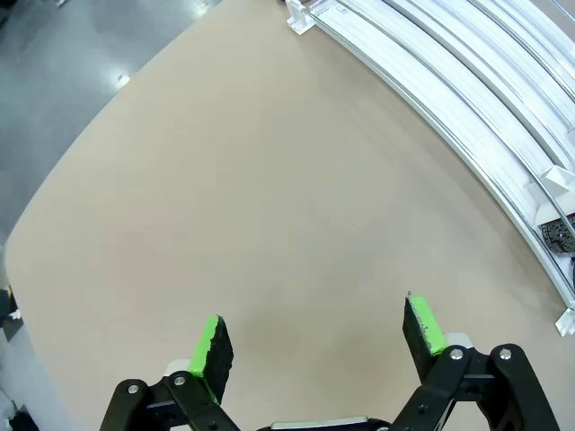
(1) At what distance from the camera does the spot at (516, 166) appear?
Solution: 21.1cm
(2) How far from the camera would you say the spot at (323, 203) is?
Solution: 24.7cm
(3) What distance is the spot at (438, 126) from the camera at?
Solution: 22.7cm
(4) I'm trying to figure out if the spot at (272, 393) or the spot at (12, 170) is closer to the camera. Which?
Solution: The spot at (272, 393)
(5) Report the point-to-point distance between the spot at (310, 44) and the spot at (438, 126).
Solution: 13.4cm
